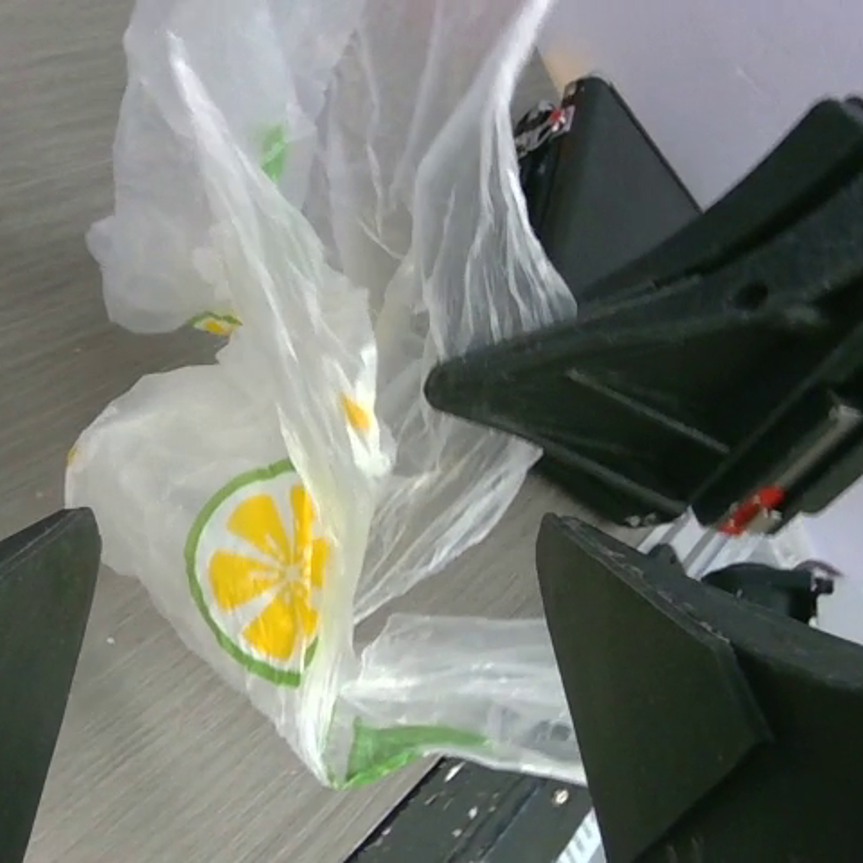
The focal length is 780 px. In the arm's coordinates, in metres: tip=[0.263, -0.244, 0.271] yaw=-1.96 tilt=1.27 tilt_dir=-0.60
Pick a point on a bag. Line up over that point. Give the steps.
Bag: pixel (225, 471)
Where the gripper would land: (2, 628)
Error right in the image: about 0.010 m
Error up in the image: about 0.028 m
Image right, in the arm's axes = (cos(yaw), sin(yaw)) = (cos(-1.96), sin(-1.96)) = (-0.379, -0.925)
Image up, in the arm's axes = (-sin(yaw), cos(yaw)) = (0.925, -0.379)
Move = error right * image right + error up * image up = 0.010 * (-0.379, -0.925) + 0.028 * (0.925, -0.379) = (0.022, -0.020) m
Target = tip + move = (0.263, -0.244) + (0.022, -0.020) = (0.285, -0.264) m
Distance to move = sqrt(0.022^2 + (-0.020)^2) = 0.030 m
Already lined up (within 0.02 m)? 0.030 >= 0.02, so no
